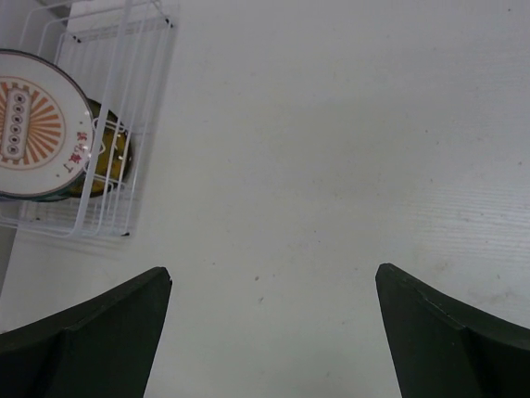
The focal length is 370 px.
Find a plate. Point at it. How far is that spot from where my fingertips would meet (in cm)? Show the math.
Where the fingertips would meet: pixel (272, 272), depth ≈ 14.9 cm
Plate: pixel (39, 116), depth ≈ 48.0 cm
Forward = object depth − fingertip depth = 48.0 − 14.9 = 33.1 cm
Right of the fingertips ≈ -32.1 cm
Down from the fingertips ≈ -16.3 cm
Straight-line distance = √(forward² + right² + down²) = √(33.1² + (-32.1)² + (-16.3)²) = 48.9 cm
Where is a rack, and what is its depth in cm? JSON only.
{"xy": [107, 42], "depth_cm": 67.3}
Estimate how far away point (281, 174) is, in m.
0.480
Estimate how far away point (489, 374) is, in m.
0.067
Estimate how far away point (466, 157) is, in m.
0.396
